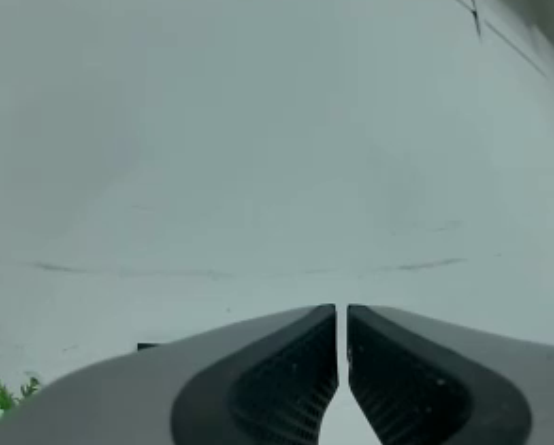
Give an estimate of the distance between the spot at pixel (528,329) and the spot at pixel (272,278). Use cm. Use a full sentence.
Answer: Measured in 3D, the distance from the spot at pixel (528,329) to the spot at pixel (272,278) is 115.1 centimetres.
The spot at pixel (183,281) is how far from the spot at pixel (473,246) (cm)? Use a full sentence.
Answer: Measured point to point, the spot at pixel (473,246) and the spot at pixel (183,281) are 82.6 centimetres apart.
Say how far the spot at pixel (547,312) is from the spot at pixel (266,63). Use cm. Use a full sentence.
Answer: Measured in 3D, the distance from the spot at pixel (547,312) to the spot at pixel (266,63) is 157.7 centimetres.
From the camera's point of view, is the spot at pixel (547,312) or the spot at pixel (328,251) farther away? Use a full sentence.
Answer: Of the pair the spot at pixel (328,251) and the spot at pixel (547,312), the one farther out is the spot at pixel (547,312).
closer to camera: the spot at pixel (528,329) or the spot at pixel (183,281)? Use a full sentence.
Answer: Looking at the spot at pixel (528,329) and the spot at pixel (183,281), what sits nearer the lens is the spot at pixel (183,281).
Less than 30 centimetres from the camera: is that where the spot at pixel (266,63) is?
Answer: nope
